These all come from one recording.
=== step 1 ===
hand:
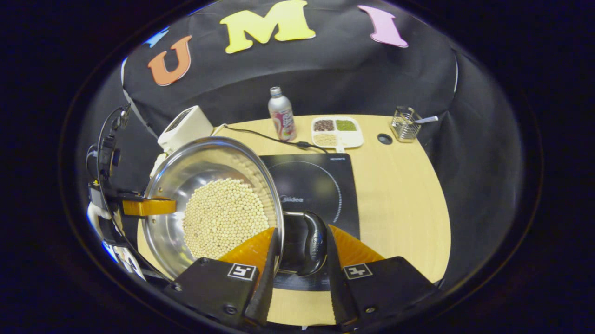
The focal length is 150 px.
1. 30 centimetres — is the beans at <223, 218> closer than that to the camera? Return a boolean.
True
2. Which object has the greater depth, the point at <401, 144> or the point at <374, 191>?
The point at <401, 144>
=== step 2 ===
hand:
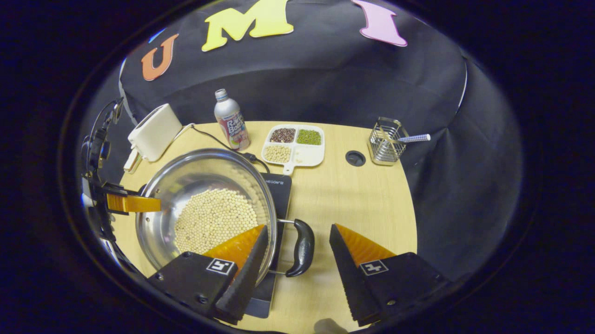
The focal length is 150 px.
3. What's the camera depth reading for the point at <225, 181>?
About 25 centimetres
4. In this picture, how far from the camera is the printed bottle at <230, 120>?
About 31 centimetres
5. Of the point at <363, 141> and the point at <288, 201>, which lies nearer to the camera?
The point at <288, 201>
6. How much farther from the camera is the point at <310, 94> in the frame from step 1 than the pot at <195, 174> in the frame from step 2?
31 centimetres
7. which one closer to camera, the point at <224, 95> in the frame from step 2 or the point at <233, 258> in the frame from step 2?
The point at <233, 258> in the frame from step 2
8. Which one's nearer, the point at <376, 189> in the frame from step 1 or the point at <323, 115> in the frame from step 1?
The point at <376, 189> in the frame from step 1
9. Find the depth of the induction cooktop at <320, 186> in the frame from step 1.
About 31 centimetres
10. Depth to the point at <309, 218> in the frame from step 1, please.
About 14 centimetres
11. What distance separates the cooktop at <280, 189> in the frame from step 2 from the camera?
About 26 centimetres
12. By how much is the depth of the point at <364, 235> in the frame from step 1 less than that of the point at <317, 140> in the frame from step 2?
13 centimetres
